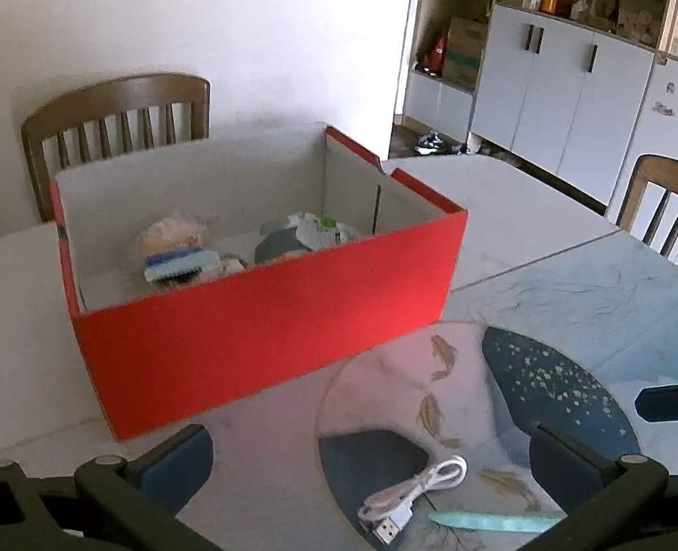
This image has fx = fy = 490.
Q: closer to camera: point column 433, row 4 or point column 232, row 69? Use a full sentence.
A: Point column 433, row 4 and point column 232, row 69 differ in depth, and the closer of them is point column 232, row 69.
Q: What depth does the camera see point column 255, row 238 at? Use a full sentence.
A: Looking through the camera, point column 255, row 238 is about 499 mm away.
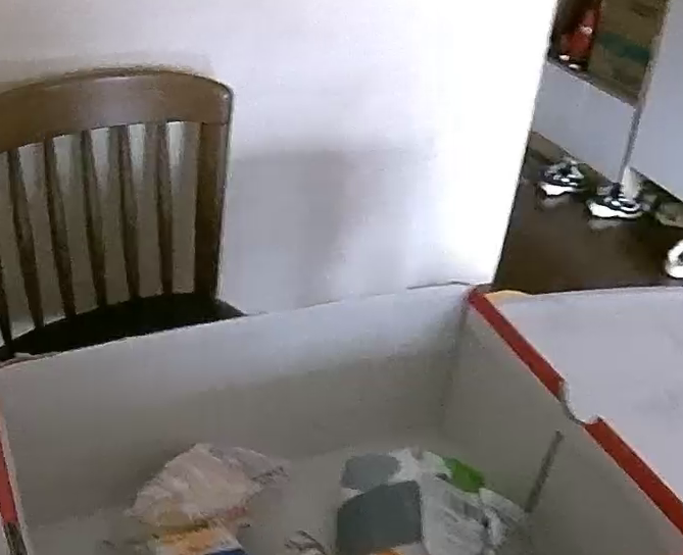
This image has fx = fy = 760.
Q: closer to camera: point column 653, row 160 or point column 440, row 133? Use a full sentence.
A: Point column 653, row 160 and point column 440, row 133 differ in depth, and the closer of them is point column 440, row 133.
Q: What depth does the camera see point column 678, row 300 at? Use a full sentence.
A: Looking through the camera, point column 678, row 300 is about 695 mm away.
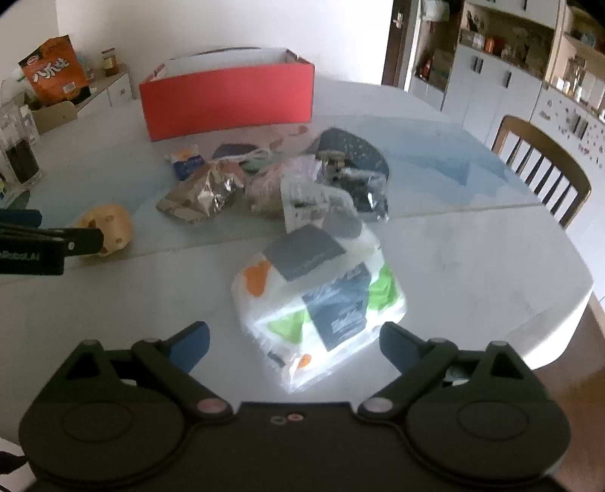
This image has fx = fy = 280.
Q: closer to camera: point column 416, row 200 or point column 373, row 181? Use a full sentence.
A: Point column 416, row 200 and point column 373, row 181 differ in depth, and the closer of them is point column 373, row 181.
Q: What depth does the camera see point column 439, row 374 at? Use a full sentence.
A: Looking through the camera, point column 439, row 374 is about 69 mm away.
